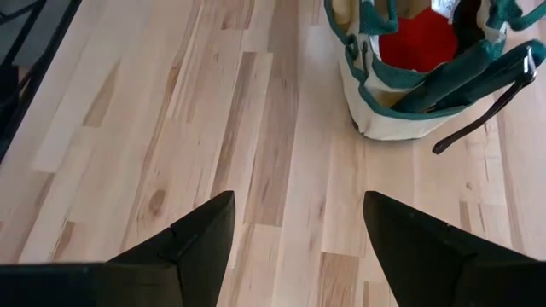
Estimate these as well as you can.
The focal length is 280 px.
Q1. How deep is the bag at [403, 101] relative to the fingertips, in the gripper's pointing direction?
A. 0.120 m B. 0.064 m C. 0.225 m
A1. A. 0.120 m

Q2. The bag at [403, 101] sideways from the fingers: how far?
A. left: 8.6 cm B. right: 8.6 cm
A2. B. right: 8.6 cm

